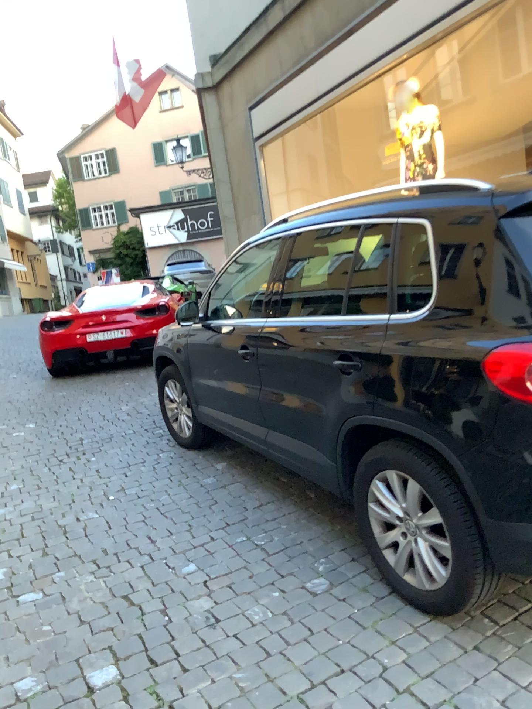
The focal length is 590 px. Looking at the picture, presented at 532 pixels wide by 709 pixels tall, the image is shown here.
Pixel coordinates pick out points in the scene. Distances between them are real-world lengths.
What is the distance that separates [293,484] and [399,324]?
1.74 metres

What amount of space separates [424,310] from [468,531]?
0.79 m

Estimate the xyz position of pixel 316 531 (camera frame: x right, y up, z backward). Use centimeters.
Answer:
(26, -96, -304)

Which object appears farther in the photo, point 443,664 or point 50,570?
point 50,570

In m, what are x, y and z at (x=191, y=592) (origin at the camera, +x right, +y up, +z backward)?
(-0.32, -1.08, -2.57)

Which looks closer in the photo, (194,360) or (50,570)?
(50,570)

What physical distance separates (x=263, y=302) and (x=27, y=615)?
181 cm

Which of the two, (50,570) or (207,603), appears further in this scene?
(50,570)

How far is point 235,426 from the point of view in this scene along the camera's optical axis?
11.7 ft

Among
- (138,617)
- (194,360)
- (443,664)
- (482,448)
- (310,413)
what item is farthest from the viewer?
(194,360)

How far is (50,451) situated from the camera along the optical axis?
4.79m

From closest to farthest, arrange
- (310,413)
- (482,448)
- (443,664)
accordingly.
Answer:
(482,448), (443,664), (310,413)

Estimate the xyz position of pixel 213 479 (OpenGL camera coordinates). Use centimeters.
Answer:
(-34, -88, -389)

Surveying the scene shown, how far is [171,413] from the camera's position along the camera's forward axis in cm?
452

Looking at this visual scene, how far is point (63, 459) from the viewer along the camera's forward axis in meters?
4.57

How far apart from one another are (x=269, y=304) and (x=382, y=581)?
1431 mm

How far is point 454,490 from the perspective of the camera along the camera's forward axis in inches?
79.3

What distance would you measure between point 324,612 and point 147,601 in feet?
2.52

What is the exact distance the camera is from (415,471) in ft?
7.04

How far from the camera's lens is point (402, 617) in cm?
228

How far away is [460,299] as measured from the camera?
204 centimetres

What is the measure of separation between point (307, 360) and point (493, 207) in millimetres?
1025

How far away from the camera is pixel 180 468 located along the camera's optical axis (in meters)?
4.14
